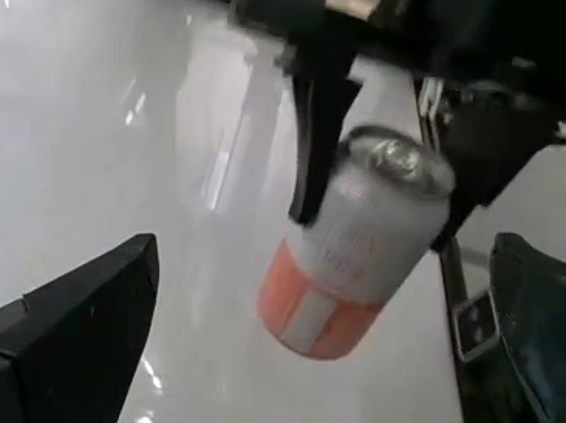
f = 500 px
Q: Give your best guess for how wide the orange-bodied can is. Roughly is fine. Answer in a sentence.
A: Measured across, the orange-bodied can comes to 53 millimeters.
Q: Estimate the distance between the camera and the orange-bodied can. Roughly is fine. Answer in a sentence.
A: The camera is separated from the orange-bodied can by 229 millimeters.
